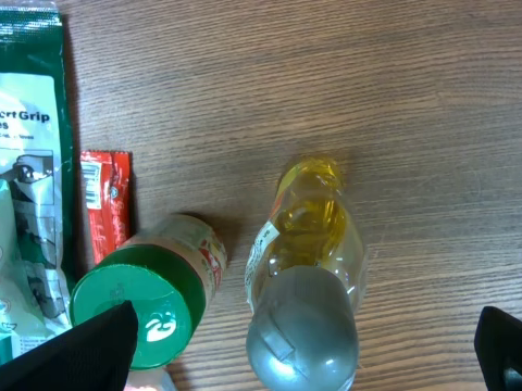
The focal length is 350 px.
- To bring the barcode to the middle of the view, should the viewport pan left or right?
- Left.
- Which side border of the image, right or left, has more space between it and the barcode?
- Right.
